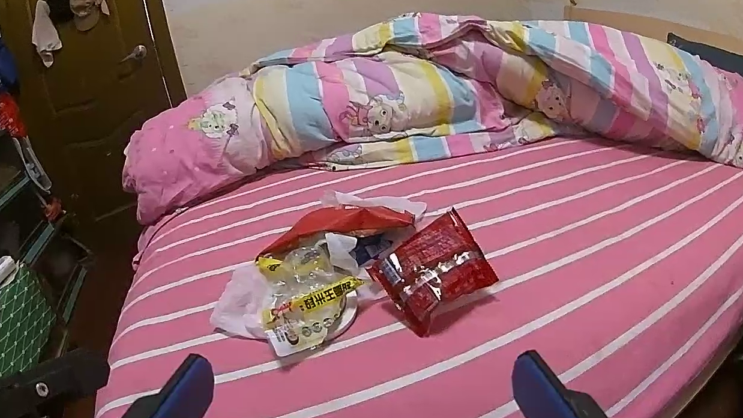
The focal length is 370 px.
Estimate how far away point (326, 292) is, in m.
0.377
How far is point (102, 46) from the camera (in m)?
1.190
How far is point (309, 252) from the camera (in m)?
0.409
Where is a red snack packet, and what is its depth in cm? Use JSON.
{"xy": [440, 266], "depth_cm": 36.8}
